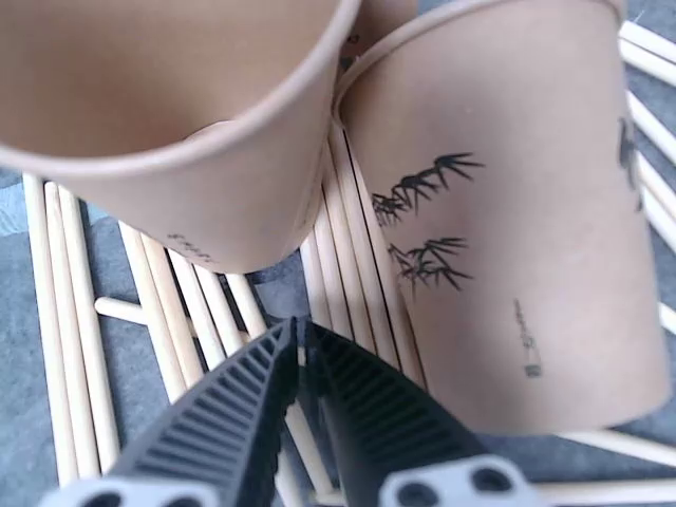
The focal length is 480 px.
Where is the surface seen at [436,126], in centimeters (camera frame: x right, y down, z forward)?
(2.1, -2.7, 10.0)

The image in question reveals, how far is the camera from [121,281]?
6.11 inches

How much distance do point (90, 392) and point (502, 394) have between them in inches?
4.60

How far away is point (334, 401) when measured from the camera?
0.318 feet

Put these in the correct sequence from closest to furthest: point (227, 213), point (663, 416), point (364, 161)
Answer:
point (227, 213), point (364, 161), point (663, 416)

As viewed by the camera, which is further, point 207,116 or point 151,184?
point 207,116

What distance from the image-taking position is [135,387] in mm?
146

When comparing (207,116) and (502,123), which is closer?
(502,123)

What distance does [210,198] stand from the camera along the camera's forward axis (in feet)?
0.269

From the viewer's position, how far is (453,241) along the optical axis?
10.1cm

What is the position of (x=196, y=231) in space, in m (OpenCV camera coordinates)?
(-0.028, -0.004, 0.095)

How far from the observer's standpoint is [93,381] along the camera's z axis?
0.472 ft

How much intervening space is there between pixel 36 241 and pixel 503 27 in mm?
149

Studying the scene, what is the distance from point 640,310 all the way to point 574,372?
20 mm

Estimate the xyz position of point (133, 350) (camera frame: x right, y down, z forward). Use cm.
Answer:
(-6.3, 3.0, 14.9)

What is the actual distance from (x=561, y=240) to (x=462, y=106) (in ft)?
0.109

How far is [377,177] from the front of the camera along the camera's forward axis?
11.5 cm

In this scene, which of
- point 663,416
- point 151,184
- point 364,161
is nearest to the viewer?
point 151,184

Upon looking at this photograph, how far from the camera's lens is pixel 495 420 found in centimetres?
10.3

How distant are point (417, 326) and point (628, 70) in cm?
13.0

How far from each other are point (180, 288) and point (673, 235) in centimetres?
15.7

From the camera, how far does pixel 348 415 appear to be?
0.299 ft
